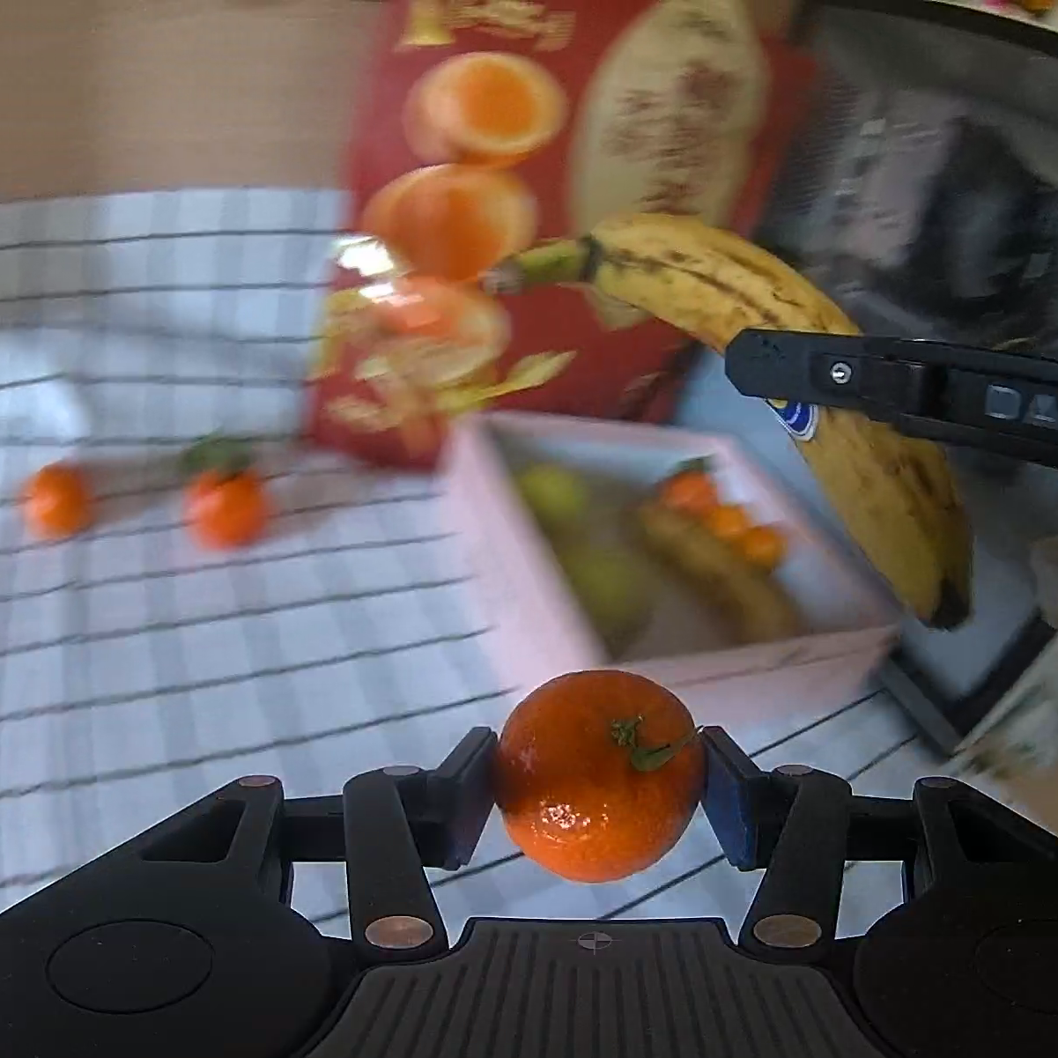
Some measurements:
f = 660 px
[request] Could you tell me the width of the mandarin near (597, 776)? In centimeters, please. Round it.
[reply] 4
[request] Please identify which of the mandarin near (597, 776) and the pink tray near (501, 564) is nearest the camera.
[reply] mandarin
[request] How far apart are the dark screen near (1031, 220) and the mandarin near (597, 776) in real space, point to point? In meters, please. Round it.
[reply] 0.49
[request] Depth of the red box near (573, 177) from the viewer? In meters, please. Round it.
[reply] 0.32
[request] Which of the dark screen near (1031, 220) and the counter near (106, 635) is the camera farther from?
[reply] dark screen
